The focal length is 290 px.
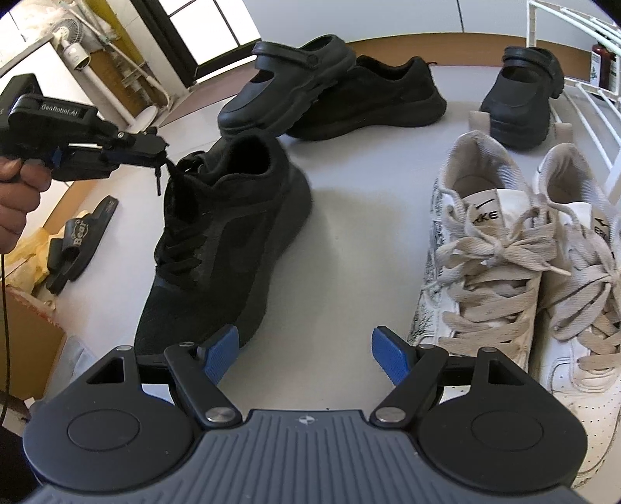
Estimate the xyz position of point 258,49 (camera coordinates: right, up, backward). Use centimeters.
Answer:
(-7.6, 31.7, -33.4)

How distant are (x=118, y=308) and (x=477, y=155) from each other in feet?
1.814

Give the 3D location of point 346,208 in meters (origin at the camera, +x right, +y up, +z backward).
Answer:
(0.044, 0.071, -0.353)

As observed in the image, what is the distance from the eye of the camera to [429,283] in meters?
0.193

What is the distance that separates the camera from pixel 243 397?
26.2 cm

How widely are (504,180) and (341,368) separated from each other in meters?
0.227

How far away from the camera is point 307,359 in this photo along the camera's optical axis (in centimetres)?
26.3

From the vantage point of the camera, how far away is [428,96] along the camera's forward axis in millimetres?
366

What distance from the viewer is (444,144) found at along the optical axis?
0.361 m

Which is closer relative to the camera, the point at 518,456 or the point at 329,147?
the point at 518,456

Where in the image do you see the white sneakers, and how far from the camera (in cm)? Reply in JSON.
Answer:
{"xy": [485, 271], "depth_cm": 15.7}

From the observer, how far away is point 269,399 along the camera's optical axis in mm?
252

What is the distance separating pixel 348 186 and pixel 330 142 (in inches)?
4.90

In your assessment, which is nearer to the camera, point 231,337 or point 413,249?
point 231,337

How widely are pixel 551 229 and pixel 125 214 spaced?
2.615ft

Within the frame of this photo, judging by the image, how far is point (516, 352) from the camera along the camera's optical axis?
13.7 centimetres

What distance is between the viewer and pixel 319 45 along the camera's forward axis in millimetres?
374

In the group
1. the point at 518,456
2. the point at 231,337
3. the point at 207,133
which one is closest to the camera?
the point at 518,456
